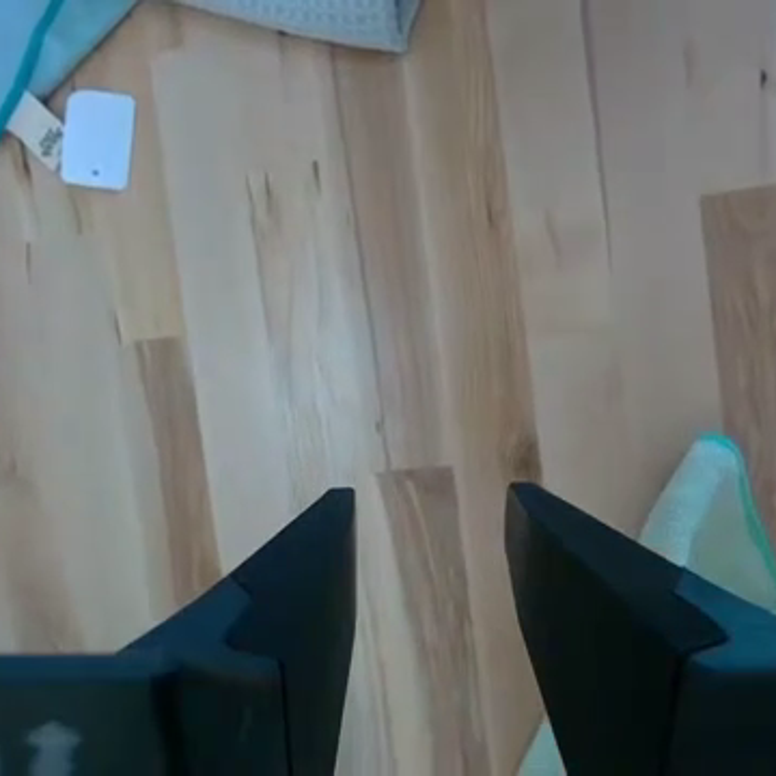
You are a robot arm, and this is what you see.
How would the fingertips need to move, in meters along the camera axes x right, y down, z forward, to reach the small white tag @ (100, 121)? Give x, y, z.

-0.150, -0.165, 0.260

